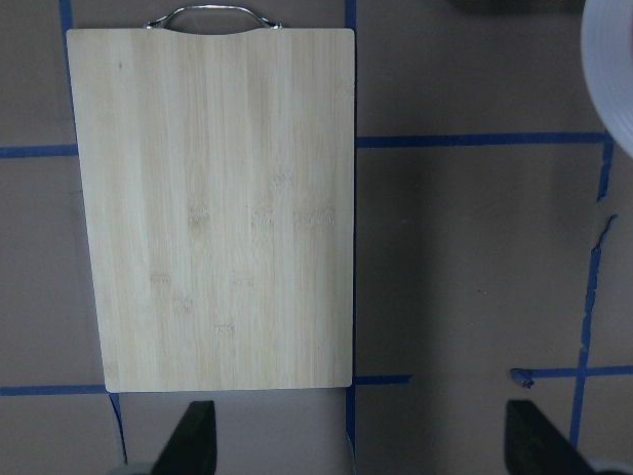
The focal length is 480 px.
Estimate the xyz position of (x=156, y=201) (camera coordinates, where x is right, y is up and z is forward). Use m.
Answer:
(-0.143, 0.032, 0.428)

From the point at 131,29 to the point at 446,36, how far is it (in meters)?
0.270

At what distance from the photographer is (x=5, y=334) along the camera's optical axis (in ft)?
1.520

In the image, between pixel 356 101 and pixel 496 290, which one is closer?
pixel 356 101

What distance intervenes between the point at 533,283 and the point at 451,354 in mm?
107

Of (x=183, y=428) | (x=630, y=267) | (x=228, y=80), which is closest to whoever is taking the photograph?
(x=183, y=428)

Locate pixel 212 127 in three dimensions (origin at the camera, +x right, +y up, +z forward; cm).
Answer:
(-9.0, 9.5, 41.5)

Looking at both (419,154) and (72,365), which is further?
(72,365)

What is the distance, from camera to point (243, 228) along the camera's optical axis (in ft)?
1.426

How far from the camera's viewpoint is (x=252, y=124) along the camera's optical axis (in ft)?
1.361

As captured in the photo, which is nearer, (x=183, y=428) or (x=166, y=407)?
(x=183, y=428)

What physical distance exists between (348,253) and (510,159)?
173 mm

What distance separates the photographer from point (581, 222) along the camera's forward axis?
1.484ft

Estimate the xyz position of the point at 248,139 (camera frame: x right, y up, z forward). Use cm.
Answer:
(-5.9, 8.6, 41.7)

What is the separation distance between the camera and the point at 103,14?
40.4 centimetres

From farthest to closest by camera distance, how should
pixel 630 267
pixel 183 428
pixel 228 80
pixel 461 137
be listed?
pixel 630 267
pixel 461 137
pixel 228 80
pixel 183 428

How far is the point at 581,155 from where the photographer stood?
1.438 feet

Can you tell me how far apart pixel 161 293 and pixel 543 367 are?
0.390 meters

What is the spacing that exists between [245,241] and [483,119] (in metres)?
0.243

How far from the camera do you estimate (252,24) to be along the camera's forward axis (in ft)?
1.340

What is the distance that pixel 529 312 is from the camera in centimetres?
47.3

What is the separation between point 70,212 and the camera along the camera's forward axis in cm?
43.9

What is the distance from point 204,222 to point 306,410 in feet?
0.725
